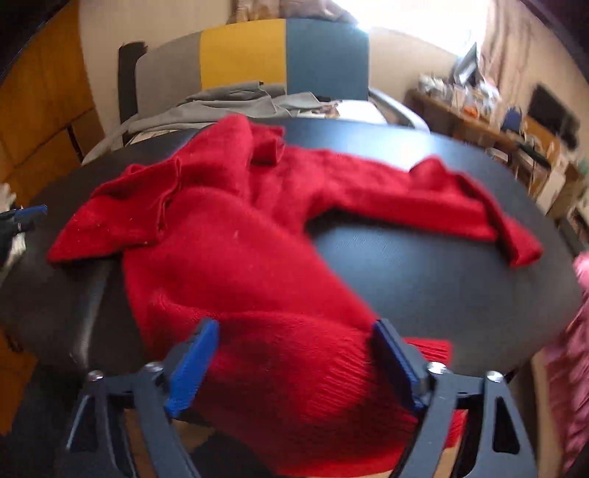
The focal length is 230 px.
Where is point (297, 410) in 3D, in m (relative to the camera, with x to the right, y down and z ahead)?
(0.002, 0.066, 0.082)

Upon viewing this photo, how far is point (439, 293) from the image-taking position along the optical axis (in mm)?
188

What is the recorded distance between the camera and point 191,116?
26.82 inches

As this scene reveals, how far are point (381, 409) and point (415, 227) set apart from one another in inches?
8.76

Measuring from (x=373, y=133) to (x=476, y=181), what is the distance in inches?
9.79

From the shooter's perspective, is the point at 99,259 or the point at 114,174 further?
the point at 114,174

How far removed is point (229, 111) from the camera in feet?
2.231

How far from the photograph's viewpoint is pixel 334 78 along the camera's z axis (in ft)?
2.548

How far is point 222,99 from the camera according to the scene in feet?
2.394

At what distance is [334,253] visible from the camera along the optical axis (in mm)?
214

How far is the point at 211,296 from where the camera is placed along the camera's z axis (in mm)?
132

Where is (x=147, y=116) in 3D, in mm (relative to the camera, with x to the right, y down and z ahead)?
(-741, -716, 803)

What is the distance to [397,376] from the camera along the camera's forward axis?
74mm

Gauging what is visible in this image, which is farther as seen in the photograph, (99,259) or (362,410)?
(99,259)

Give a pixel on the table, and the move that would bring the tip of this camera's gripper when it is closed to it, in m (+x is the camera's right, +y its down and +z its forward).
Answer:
(441, 279), offset (0.152, -0.013, 0.068)

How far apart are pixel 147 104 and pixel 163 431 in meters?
1.296

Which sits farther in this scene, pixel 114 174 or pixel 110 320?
pixel 114 174

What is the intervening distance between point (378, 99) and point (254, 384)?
1084 mm
